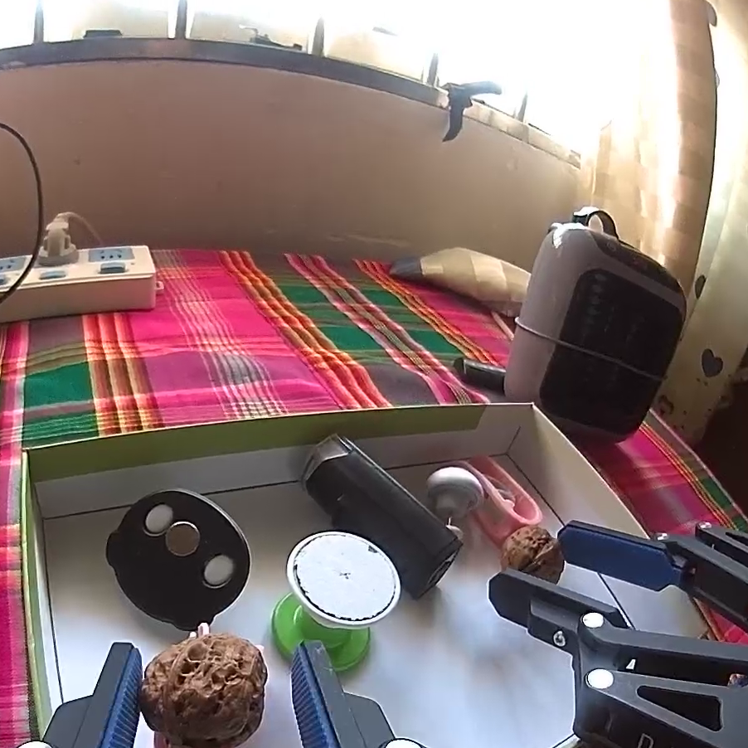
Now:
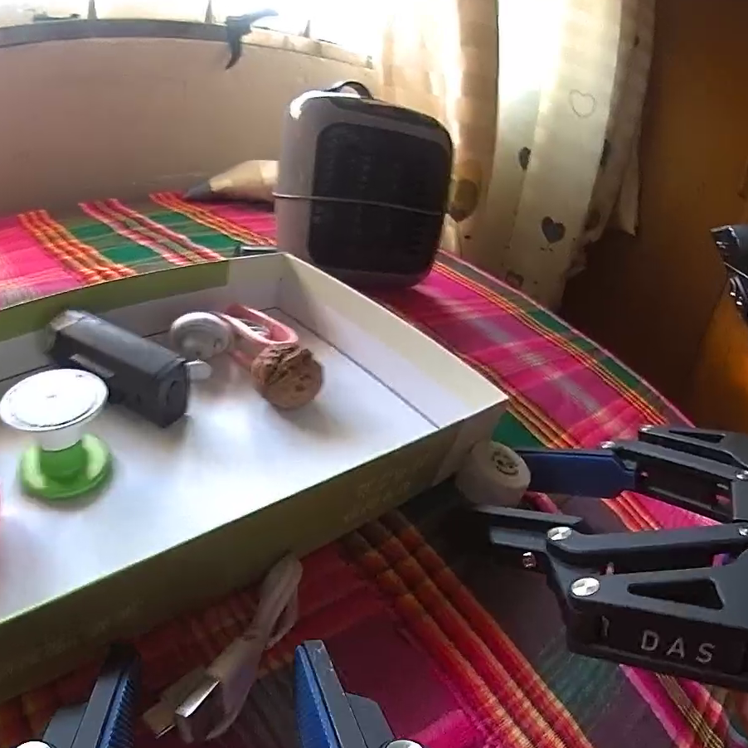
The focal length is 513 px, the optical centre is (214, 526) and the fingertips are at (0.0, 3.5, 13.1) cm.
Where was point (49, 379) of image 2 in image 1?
[338, 547]
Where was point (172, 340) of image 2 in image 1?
[426, 492]
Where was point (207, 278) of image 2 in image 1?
[460, 419]
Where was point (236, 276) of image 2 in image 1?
[486, 422]
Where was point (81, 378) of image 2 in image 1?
[374, 554]
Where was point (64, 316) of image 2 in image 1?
[330, 443]
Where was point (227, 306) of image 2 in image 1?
[475, 456]
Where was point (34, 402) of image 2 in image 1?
[326, 577]
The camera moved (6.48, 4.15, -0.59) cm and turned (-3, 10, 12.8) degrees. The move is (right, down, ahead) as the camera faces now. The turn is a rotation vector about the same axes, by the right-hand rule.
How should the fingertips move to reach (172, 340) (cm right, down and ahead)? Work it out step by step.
Match in image 1: (426, 492)
Lens distortion: too large to triangulate
Depth by eye ≈ 21.5 cm
Right of the camera ≈ -1.9 cm
Down from the camera ≈ -8.2 cm
Offset = (right, down, depth) - fingertips = (-1.9, -8.2, 21.5) - (0.0, 3.5, 13.1) = (-1.9, -11.7, 8.4) cm
Between the fingers? no
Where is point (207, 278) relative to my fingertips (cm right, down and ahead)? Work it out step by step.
Match in image 1: (460, 419)
Lens distortion: too large to triangulate
Depth by eye ≈ 23.1 cm
Right of the camera ≈ -0.4 cm
Down from the camera ≈ -12.2 cm
Offset = (right, down, depth) - fingertips = (-0.4, -12.2, 23.1) - (0.0, 3.5, 13.1) = (-0.4, -15.7, 10.0) cm
Between the fingers? no
